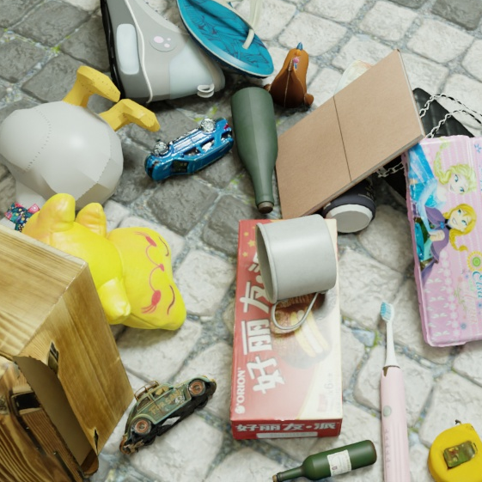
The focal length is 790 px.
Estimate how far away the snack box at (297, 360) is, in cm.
85.3
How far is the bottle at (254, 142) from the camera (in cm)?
98.9
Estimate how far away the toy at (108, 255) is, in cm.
82.0
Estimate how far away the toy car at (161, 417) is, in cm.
80.0
